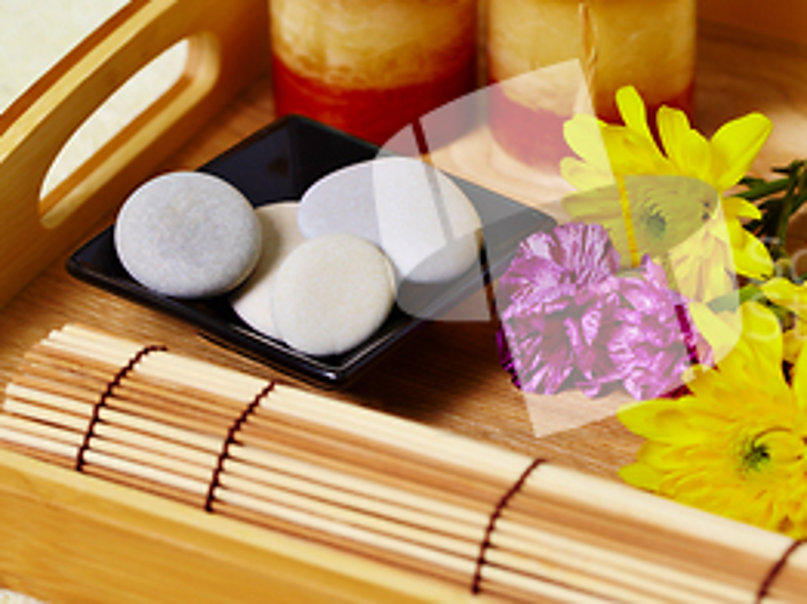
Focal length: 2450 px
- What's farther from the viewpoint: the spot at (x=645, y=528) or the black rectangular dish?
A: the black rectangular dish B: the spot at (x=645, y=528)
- A
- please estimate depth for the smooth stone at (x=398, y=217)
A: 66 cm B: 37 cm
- A
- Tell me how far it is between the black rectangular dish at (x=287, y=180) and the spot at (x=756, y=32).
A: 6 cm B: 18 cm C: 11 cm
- B
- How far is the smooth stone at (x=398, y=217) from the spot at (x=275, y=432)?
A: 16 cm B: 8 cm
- B
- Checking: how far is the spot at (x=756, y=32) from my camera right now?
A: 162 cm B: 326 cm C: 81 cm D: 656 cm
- C
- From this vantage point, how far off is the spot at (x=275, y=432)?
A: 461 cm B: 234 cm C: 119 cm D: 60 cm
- D
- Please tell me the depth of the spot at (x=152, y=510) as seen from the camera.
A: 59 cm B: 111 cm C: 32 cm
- A
